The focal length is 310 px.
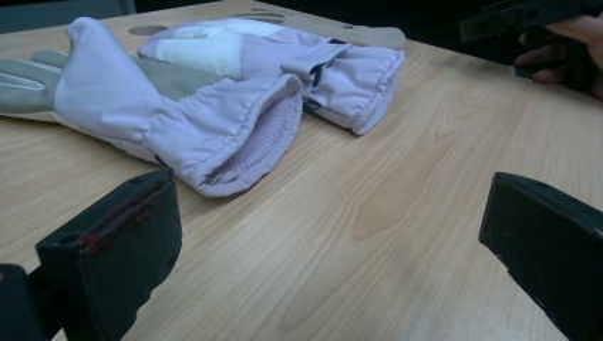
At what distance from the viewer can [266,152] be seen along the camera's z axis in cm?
19.8

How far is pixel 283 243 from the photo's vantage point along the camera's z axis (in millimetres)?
155

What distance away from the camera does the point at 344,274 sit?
14.4cm

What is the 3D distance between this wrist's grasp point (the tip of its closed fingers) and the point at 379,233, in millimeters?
65

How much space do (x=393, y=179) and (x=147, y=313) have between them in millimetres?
153

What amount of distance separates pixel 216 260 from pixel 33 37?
0.41 meters

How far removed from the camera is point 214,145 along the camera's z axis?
0.559ft

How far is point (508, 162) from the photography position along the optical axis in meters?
0.22

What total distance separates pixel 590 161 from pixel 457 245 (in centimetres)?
16.0

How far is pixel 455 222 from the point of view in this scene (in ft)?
0.57

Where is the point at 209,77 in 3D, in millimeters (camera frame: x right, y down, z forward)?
(-76, -77, 254)

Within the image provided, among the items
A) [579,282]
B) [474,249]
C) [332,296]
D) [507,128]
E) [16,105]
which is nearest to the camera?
[579,282]

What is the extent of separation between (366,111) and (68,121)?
0.20m

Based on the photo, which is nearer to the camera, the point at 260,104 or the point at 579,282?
the point at 579,282

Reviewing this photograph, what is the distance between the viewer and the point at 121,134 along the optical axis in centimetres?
17.9

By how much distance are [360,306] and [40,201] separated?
0.575 ft

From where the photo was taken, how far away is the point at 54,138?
211 mm

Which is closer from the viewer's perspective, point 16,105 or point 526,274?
point 526,274

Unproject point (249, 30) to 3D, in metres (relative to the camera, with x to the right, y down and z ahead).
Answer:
(-0.051, -0.137, 0.301)

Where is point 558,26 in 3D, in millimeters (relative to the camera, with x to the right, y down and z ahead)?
(256, -144, 305)

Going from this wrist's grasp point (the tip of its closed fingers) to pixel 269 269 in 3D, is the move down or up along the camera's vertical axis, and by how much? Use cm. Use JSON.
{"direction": "down", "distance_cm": 3.8}

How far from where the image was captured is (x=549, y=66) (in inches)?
14.01

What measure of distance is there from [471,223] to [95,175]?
222 millimetres

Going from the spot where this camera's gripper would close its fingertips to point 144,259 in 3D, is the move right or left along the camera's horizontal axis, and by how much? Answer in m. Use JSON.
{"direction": "left", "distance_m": 0.046}

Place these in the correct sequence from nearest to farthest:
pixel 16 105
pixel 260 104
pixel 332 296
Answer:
pixel 332 296 → pixel 260 104 → pixel 16 105

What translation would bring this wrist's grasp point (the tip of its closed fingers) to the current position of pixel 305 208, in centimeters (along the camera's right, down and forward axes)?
(-0.8, 1.4, 6.2)

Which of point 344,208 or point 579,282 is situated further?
point 344,208
